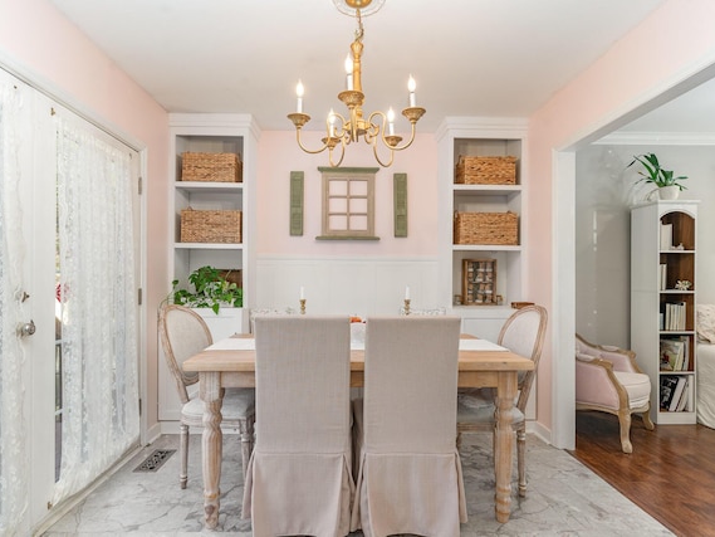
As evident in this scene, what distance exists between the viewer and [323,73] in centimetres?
278

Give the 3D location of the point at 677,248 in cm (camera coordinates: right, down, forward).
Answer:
(268, -17, 363)

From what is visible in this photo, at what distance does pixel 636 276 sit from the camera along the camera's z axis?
3.79 m

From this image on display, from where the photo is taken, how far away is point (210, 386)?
6.65 ft

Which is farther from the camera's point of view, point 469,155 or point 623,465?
point 469,155

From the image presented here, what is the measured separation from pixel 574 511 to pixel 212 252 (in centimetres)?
318

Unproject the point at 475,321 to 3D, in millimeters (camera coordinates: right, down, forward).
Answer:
(966, 432, 3546)

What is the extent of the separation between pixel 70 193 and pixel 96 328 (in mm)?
760

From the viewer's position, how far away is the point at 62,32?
218 centimetres

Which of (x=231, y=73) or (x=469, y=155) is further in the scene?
(x=469, y=155)

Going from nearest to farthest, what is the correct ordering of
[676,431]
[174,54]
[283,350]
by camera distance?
[283,350] < [174,54] < [676,431]

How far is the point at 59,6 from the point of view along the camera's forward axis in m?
2.11

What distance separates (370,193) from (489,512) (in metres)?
2.63

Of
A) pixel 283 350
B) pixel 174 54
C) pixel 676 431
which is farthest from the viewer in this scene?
pixel 676 431

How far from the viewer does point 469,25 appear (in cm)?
224

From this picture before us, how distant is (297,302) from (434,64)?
2.22m

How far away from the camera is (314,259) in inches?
153

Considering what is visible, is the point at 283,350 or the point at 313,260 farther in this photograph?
the point at 313,260

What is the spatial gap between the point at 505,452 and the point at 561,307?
4.61ft

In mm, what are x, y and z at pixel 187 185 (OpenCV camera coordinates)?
(-1352, -661, 3451)

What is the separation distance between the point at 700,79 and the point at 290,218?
291 cm

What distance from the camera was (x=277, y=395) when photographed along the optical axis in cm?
189

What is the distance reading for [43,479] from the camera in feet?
6.71
